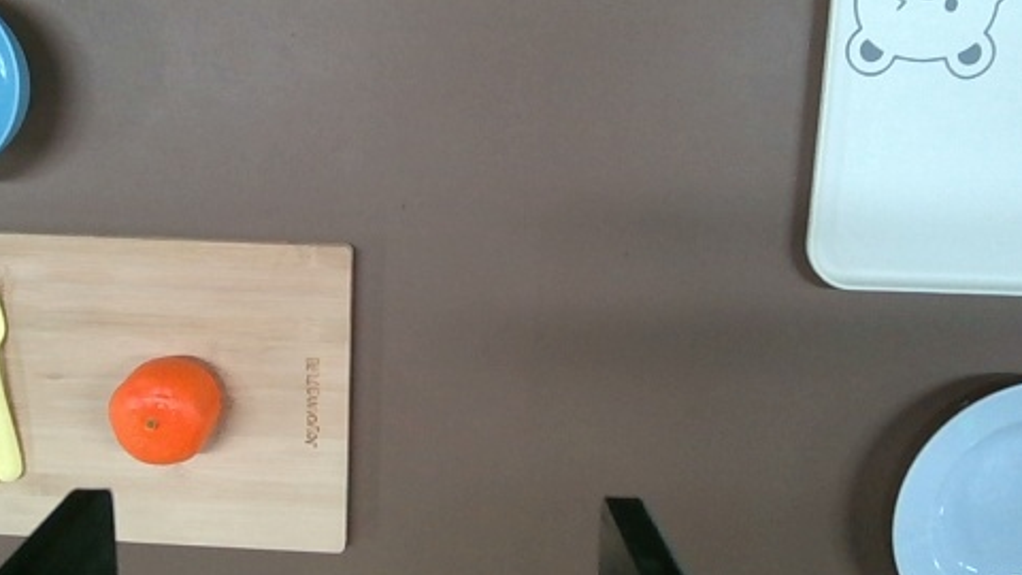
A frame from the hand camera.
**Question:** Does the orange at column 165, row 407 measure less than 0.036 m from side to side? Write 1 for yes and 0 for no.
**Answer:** 0

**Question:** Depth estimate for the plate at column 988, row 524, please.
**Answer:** 0.616 m.

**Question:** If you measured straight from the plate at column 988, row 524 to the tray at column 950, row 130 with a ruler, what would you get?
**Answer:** 0.299 m.

